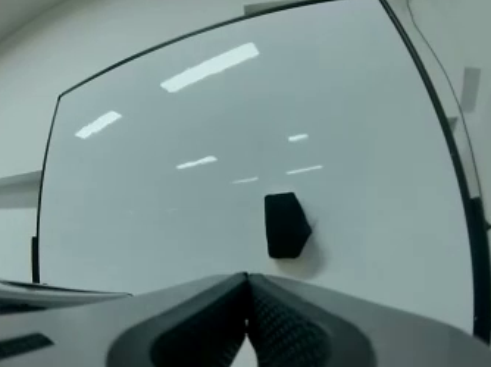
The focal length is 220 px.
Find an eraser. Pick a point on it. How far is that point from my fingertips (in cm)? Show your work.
Where the fingertips would meet: pixel (237, 268), depth ≈ 10.7 cm
Eraser: pixel (285, 226), depth ≈ 35.2 cm
Forward = object depth - fingertip depth = 35.2 - 10.7 = 24.5 cm
Right of the fingertips ≈ 6.4 cm
Down from the fingertips ≈ 4.9 cm
Total distance = √(forward² + right² + down²) = √(24.5² + 6.4² + 4.9²) = 25.8 cm
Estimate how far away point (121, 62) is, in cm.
63.3
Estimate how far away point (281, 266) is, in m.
0.37
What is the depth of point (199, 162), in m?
0.46
